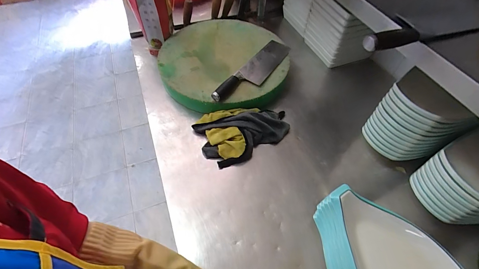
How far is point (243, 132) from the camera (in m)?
0.634
